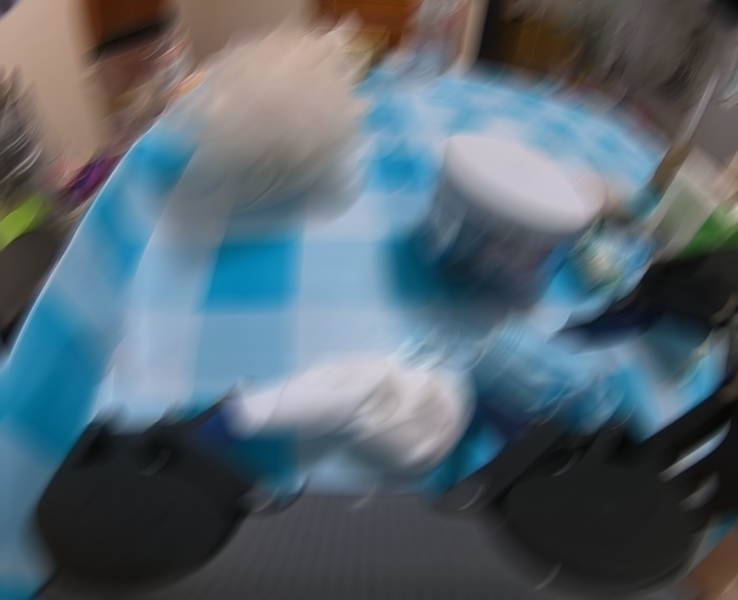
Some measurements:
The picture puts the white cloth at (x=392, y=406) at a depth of 12.4cm.
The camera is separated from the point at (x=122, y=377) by 14.2cm.
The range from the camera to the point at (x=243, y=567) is 3.8cm.
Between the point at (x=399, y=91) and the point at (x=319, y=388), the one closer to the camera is the point at (x=319, y=388).
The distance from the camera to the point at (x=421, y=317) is 18.8cm.
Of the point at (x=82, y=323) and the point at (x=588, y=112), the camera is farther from the point at (x=588, y=112).
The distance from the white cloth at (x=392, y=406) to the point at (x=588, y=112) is 70.1cm.
